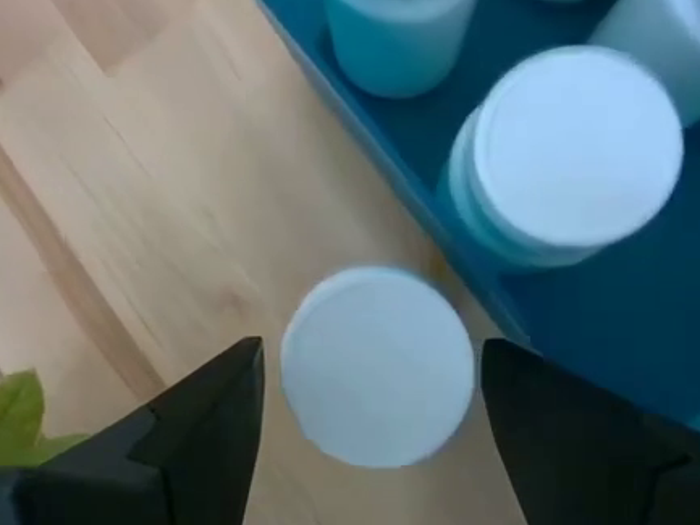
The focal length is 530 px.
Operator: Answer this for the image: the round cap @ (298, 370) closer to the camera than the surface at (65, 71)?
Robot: Yes.
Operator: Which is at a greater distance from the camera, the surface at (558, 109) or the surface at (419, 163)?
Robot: surface at (419, 163)
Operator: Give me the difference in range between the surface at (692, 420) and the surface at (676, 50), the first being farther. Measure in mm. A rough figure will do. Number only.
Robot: 37
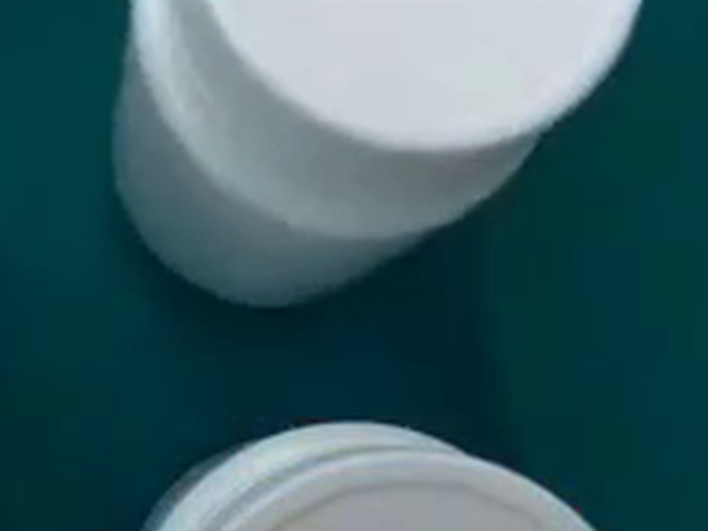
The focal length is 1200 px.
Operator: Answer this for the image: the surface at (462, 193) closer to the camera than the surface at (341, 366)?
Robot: Yes.
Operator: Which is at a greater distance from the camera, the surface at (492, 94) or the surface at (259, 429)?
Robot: surface at (259, 429)
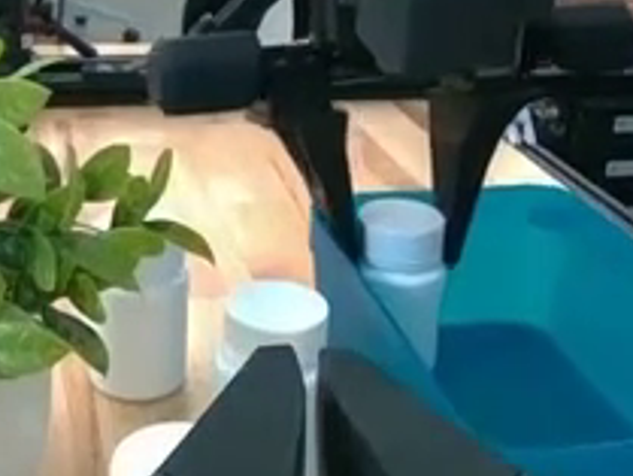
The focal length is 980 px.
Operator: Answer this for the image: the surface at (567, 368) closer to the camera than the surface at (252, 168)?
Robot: Yes.
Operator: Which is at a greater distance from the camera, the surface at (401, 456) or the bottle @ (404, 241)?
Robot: bottle @ (404, 241)
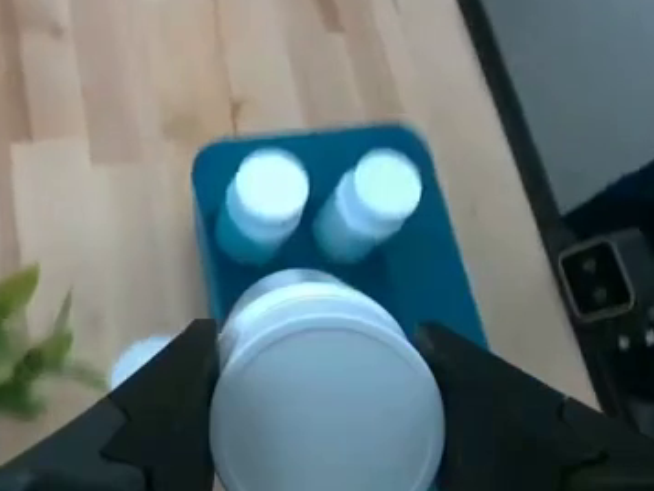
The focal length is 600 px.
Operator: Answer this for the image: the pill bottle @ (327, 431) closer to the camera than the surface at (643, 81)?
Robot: Yes.
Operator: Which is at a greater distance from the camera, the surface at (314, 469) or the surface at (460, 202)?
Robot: surface at (460, 202)
